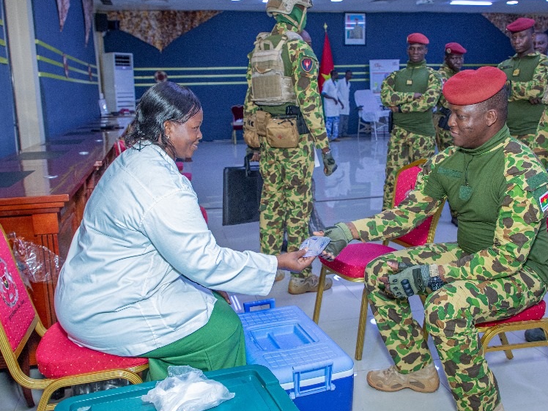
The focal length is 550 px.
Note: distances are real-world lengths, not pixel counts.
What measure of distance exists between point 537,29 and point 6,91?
39.0ft

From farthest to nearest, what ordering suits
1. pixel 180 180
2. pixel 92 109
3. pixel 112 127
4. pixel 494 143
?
pixel 92 109
pixel 112 127
pixel 494 143
pixel 180 180

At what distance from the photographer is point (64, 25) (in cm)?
587

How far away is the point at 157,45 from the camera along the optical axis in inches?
445

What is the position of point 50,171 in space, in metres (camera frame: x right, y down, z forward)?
(-1.15, -0.17, 2.81)

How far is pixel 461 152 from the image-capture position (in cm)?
203

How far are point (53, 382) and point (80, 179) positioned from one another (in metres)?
1.33

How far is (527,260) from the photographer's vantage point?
6.27 ft

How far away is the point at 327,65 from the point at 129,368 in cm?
1085

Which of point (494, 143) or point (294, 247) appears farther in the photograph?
point (294, 247)

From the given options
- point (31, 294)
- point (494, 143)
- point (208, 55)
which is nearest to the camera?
point (494, 143)

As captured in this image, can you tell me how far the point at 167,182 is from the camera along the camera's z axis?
4.90 ft

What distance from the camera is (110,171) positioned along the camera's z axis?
160 cm

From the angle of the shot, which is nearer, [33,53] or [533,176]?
[533,176]

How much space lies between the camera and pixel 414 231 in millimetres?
2572

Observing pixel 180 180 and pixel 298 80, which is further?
pixel 298 80

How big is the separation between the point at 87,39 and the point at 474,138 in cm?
772

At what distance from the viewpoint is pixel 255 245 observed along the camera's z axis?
420 centimetres

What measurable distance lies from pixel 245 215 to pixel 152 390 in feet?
9.10

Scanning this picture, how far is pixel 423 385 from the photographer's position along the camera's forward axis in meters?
2.18

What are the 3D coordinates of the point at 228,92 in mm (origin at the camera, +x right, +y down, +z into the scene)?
(-989, -2481, 11923)

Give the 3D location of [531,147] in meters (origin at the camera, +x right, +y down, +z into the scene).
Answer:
(1.31, -0.30, 2.76)

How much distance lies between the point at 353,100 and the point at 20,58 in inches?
358
